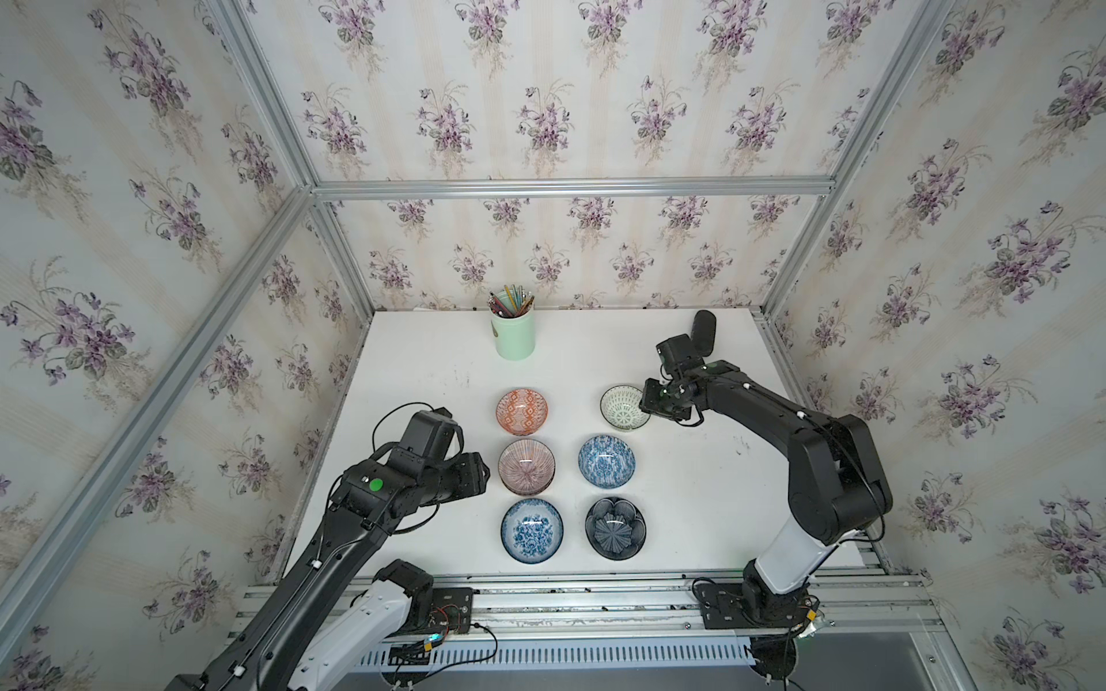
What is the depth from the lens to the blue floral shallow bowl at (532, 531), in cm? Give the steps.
Real span ≈ 12.6 cm
Opposite edges: (499, 531), (565, 531)
Span in pixels = 565 - 499 = 66 px
Focal length ≈ 420 px
Distance = focal length · real span / span in pixels = 420 · 12.6 / 66 = 80.2 cm
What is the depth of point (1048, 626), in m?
0.59
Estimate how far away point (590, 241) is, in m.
1.11
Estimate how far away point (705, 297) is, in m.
1.26
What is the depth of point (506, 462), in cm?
86.8
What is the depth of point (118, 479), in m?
0.52
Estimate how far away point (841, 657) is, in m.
0.71
